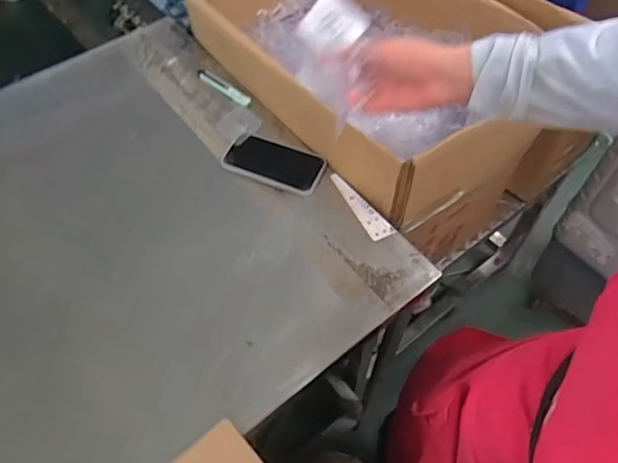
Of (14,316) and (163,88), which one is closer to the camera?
(14,316)

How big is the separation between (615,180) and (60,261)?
1.04 metres

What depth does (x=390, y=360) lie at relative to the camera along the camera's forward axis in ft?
4.37

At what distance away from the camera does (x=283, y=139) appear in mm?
773

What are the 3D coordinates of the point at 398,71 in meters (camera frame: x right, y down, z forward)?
(0.086, -0.155, 0.481)

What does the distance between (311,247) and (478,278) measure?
0.99 metres

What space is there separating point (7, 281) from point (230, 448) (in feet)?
1.37

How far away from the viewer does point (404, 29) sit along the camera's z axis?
927mm

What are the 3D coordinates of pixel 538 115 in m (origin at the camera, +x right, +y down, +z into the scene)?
(0.203, -0.103, 0.441)

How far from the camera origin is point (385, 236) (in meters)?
0.68

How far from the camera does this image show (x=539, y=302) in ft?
4.85

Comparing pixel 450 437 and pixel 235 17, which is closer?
pixel 450 437

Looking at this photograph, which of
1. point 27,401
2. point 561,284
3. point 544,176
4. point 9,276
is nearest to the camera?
point 27,401

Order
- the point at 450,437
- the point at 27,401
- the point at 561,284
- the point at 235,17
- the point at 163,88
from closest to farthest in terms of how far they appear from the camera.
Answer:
the point at 450,437 < the point at 27,401 < the point at 163,88 < the point at 235,17 < the point at 561,284

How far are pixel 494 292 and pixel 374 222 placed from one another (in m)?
0.96

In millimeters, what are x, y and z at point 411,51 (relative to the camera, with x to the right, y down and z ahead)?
(98, -172, 477)

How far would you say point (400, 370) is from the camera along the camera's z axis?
1323 millimetres

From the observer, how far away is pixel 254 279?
0.66 meters

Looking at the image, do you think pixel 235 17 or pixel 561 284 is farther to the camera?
pixel 561 284

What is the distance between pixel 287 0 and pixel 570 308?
3.617 ft

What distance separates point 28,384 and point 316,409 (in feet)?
2.55

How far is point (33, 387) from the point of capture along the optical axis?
24.70 inches

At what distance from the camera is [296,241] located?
0.67 meters
